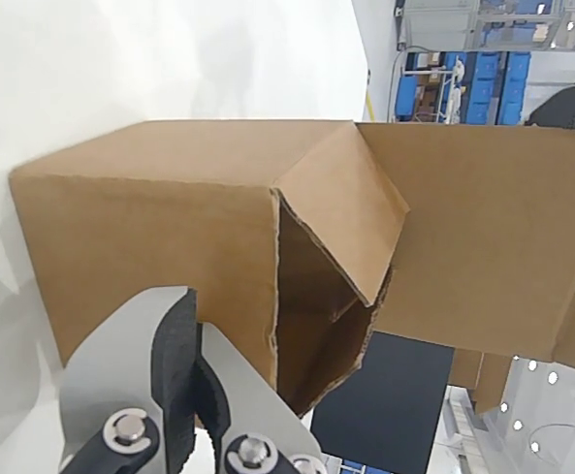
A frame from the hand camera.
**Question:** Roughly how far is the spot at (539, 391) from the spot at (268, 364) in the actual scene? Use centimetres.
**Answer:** About 749.3 cm, straight-line.

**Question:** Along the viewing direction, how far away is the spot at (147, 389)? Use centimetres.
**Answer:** Maybe 8.0 cm.

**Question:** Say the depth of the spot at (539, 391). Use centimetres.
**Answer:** About 652.0 cm from the camera.

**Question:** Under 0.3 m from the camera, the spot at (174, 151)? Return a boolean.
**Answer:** True

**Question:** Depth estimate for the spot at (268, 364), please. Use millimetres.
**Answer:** About 126 mm.

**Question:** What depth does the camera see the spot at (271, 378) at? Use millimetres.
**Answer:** That's 127 mm.

